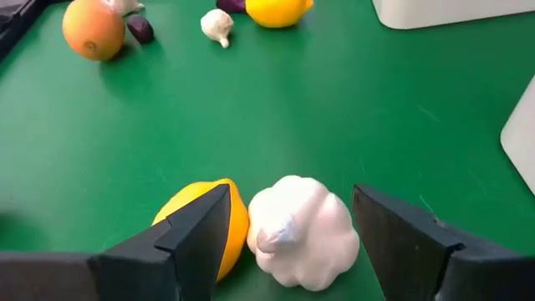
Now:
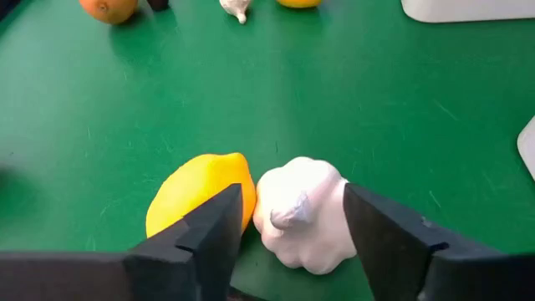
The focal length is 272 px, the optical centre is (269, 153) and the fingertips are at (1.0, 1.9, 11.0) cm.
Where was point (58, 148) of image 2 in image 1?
[57, 187]
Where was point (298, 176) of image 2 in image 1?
[286, 196]
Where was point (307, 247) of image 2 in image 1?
[300, 266]
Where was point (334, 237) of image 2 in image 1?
[326, 253]
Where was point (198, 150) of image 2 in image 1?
[191, 179]
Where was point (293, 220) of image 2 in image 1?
[278, 243]
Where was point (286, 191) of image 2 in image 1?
[276, 212]
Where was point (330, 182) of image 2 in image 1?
[317, 199]
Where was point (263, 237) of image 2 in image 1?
[258, 260]
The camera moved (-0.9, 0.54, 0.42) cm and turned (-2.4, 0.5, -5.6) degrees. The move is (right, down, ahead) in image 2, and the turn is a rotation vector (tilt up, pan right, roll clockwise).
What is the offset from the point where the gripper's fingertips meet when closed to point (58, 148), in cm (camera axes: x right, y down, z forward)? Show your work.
In image 1: (57, 187)
Lens distortion: small
Corrected for the turn = (57, 187) rotated by (2.4, -0.5, 5.6) degrees = (52, 155)
Parallax in y = 155 - 148 = 7 px, too small to triangulate
Estimated depth: about 21.7 cm
Right of the camera: about -17.1 cm
Down from the camera: about -0.4 cm
Offset = (right, down, depth) - fingertips = (-17.1, -0.4, 21.7) - (1.0, 1.9, 11.0) = (-18.1, -2.3, 10.7) cm
Between the fingers? no
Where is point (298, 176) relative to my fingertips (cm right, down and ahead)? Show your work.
In image 1: (286, 196)
Lens distortion: small
Corrected for the turn = (286, 196) rotated by (2.4, -0.5, 5.6) degrees = (280, 186)
Parallax in x = 280 - 298 = -18 px
Pixels from centre = 280 - 269 = 11 px
Depth = (focal length * move right - pixels from centre * move ahead) / parallax = (272 * (-0.9) - 11 * 0.42) / (-18) = (-244.8 - 4.62) / (-18) = -249.42 / (-18) = 13.9 cm
Right of the camera = (x - centre x) * depth / focal length = (298 - 269) * 13.9 / 272 = 1.5 cm
Down from the camera = (y - centre y) * depth / focal length = (176 - 153) * 13.9 / 272 = 1.2 cm
Offset = (right, down, depth) - fingertips = (1.5, 1.2, 13.9) - (1.0, 1.9, 11.0) = (0.5, -0.7, 2.9) cm
Between the fingers? no
